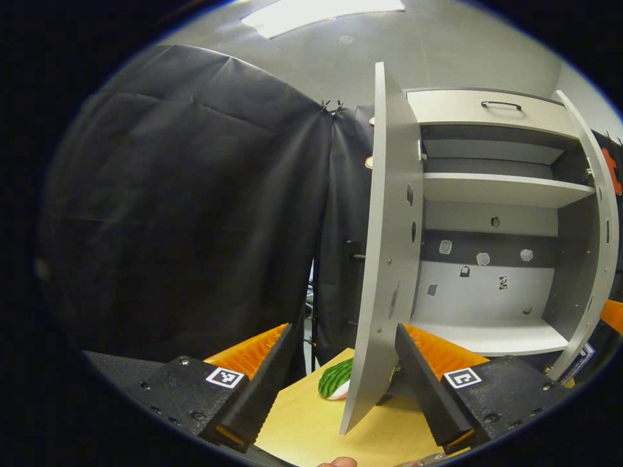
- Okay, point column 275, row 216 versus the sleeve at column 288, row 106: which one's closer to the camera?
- not found
- From the camera's point of view, is point column 430, row 320 more than 30 centimetres away? (Y/N)
- Y
- In this picture, how far from the camera is the cabinet at column 502, row 188? Roughly is fine.
- approx. 32 centimetres
